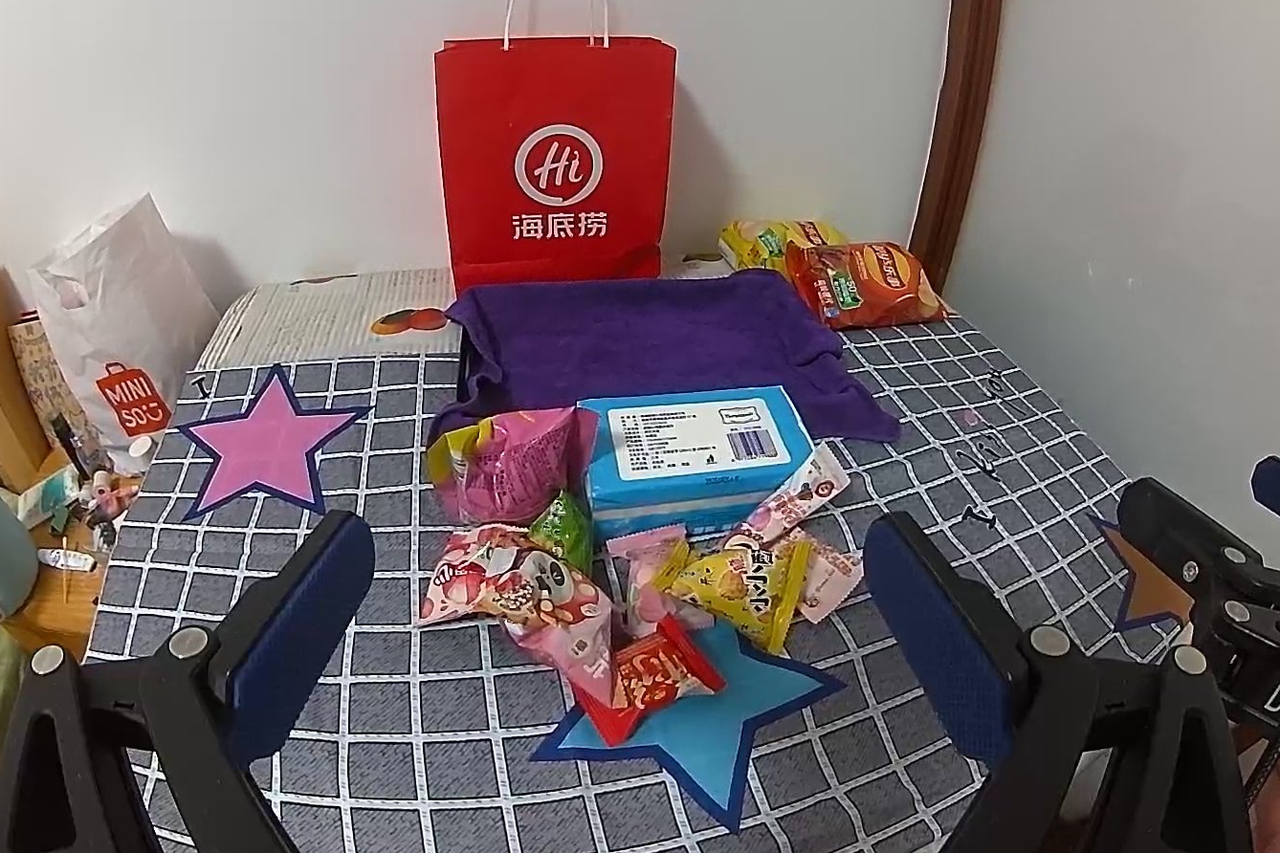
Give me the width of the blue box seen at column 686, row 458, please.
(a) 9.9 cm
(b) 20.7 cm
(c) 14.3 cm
(a)

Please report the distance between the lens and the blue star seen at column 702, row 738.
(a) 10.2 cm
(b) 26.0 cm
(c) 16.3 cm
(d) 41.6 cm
(b)

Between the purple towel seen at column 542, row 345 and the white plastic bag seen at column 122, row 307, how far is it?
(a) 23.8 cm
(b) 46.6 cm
(b)

